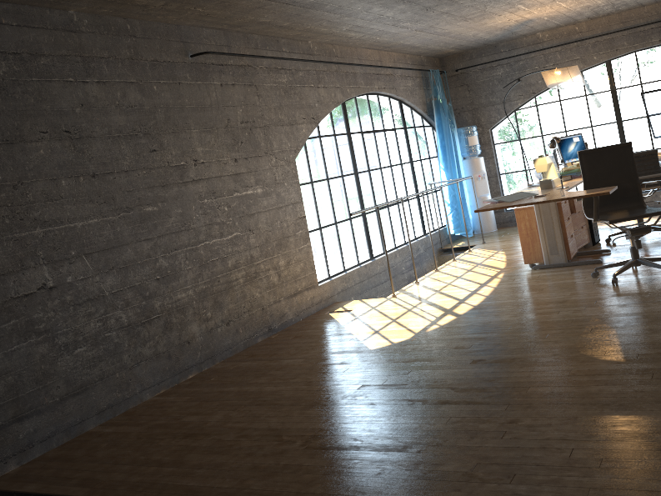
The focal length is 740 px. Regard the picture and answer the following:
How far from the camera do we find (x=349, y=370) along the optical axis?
15.1ft

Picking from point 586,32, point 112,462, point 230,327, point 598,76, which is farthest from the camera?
point 598,76

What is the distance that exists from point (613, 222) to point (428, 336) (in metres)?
1.65

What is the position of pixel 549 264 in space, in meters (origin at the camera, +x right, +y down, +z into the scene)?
(1.96, 0.14, 6.66)

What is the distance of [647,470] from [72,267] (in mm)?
3206

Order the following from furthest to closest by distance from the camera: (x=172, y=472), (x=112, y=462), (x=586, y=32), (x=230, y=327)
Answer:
(x=586, y=32), (x=230, y=327), (x=112, y=462), (x=172, y=472)

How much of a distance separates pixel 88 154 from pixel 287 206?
7.26 ft

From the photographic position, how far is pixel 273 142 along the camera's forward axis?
637 cm

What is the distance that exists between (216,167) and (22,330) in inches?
81.3

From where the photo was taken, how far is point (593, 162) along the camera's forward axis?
5.83 metres

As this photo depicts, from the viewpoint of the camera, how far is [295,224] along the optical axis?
653 centimetres

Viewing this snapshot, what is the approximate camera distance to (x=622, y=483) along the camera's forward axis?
2600 mm

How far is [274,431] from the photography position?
3775 millimetres

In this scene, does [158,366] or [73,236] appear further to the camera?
[158,366]

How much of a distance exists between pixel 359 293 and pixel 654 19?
5159 millimetres

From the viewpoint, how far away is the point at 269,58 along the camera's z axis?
6.19 metres

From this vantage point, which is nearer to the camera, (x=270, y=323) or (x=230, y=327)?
(x=230, y=327)

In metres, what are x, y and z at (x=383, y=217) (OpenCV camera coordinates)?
(2.33, -1.34, 32.70)

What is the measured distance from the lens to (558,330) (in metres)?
4.61

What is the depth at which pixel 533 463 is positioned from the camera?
2877 mm

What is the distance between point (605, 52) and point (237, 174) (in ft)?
18.9

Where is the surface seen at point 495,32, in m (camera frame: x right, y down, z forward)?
(2.03, -2.63, 8.81)

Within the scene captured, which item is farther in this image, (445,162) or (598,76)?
(598,76)
